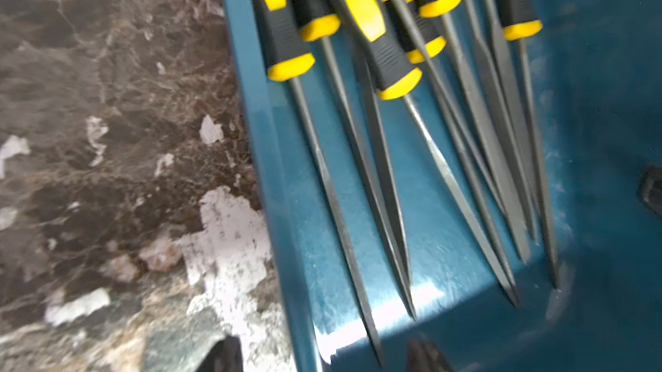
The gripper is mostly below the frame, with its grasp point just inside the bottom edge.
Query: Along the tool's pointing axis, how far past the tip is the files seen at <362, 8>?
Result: 0.082 m
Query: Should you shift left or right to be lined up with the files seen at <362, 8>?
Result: right
